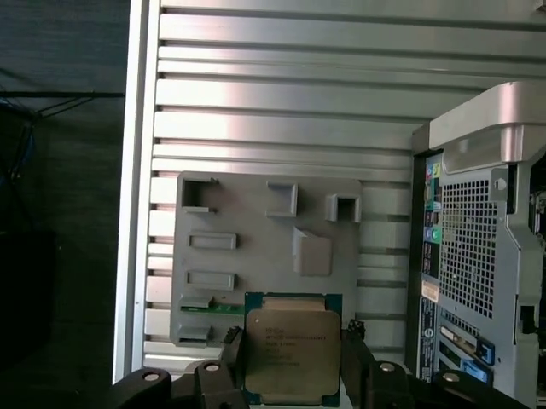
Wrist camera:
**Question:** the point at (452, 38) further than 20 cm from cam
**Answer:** yep

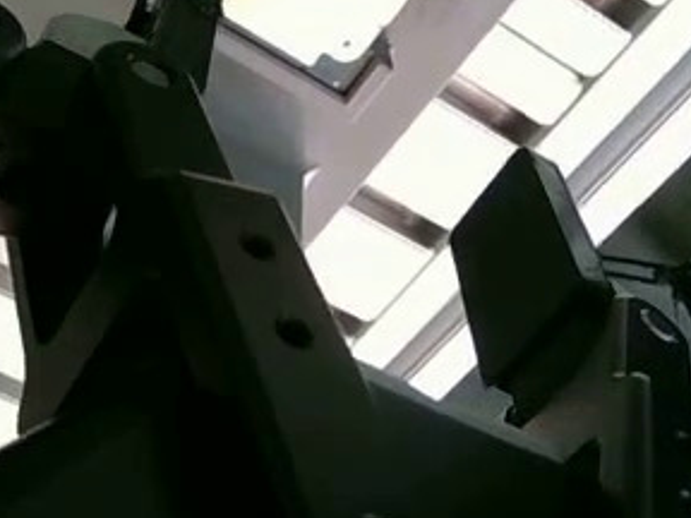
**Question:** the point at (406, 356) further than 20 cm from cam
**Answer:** yep

